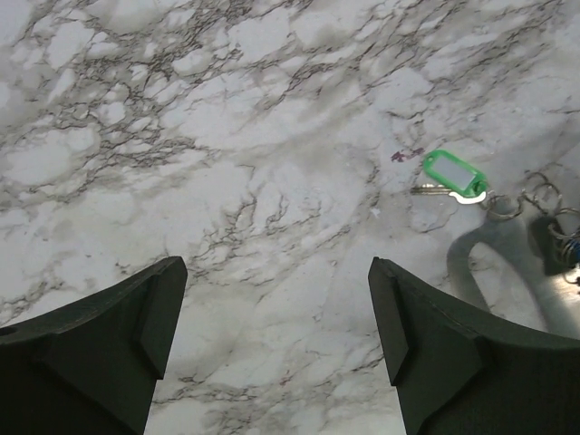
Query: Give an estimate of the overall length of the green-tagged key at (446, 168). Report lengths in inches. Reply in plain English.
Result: Physically, the green-tagged key at (446, 168) is about 2.0 in in length.
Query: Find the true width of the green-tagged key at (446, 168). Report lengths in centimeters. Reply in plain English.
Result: To grasp the green-tagged key at (446, 168), the gripper must open about 2.3 cm.
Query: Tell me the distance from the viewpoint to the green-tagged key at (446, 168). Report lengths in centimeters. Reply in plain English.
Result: The depth of the green-tagged key at (446, 168) is 26.9 cm.
